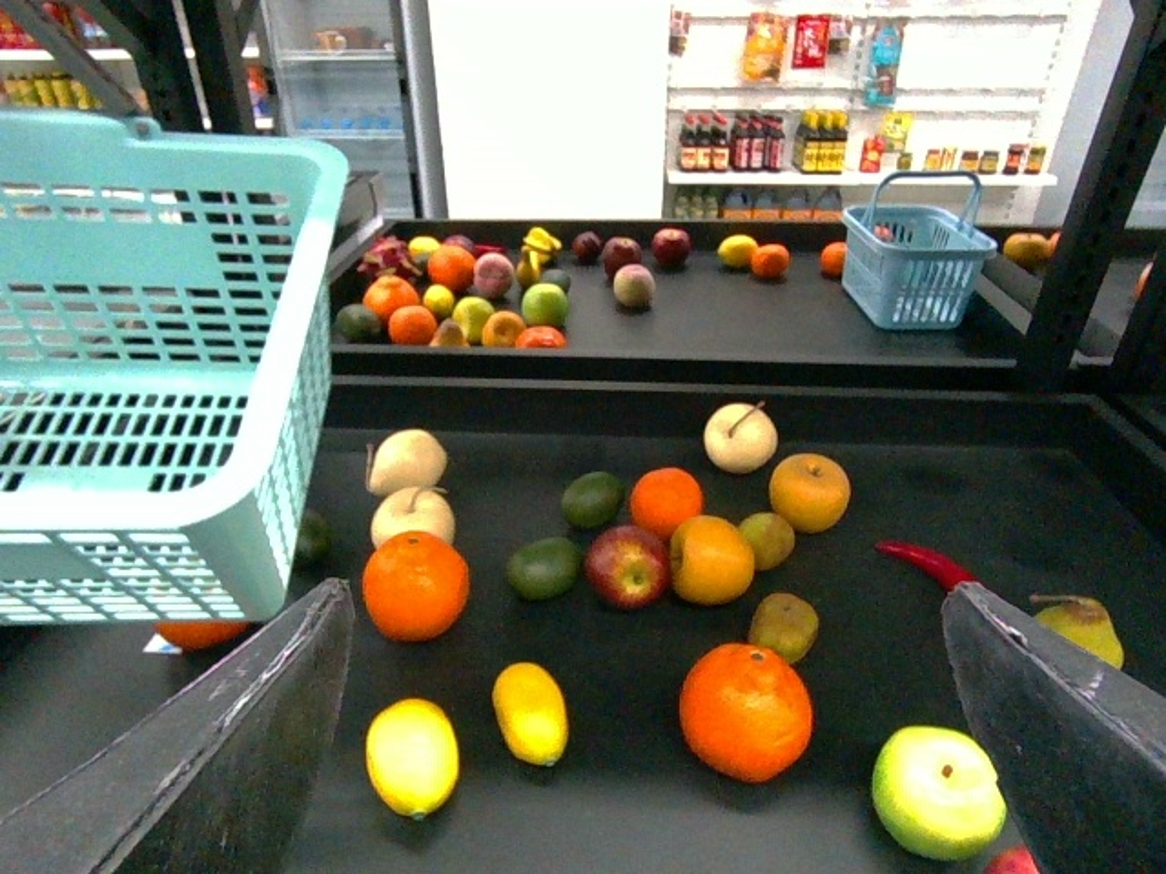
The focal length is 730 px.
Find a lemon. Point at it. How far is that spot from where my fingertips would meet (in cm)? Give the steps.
Where the fingertips would meet: pixel (640, 609), depth ≈ 10.0 cm
Lemon: pixel (410, 754), depth ≈ 52.0 cm
Ahead = object depth − fingertip depth = 52.0 − 10.0 = 42.0 cm
Right of the fingertips ≈ -13.2 cm
Down from the fingertips ≈ 20.0 cm
Total distance = √(ahead² + right² + down²) = √(42.0² + (-13.2)² + 20.0²) = 48.4 cm
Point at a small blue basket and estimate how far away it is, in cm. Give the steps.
Position in the image: (915, 264)
Edge pixels: (846, 251), (997, 251)
Size in the image = 997 − 846 = 151 px
True size ≈ 28.9 cm
Distance = focal length × true size / size in the image = 730 × 28.9 / 151 = 139.7 cm
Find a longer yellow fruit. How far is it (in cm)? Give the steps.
Position in the image: (531, 711)
Edge pixels: (519, 663), (545, 766)
Size in the image = √((545 − 519)² + (766 − 663)²) = 106 px
True size ≈ 8.4 cm
Distance = focal length × true size / size in the image = 730 × 8.4 / 106 = 57.8 cm
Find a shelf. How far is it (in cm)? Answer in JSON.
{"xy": [857, 612], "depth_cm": 70.9}
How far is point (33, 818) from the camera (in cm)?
6.0
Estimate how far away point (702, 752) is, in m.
0.541
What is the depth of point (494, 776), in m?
0.560
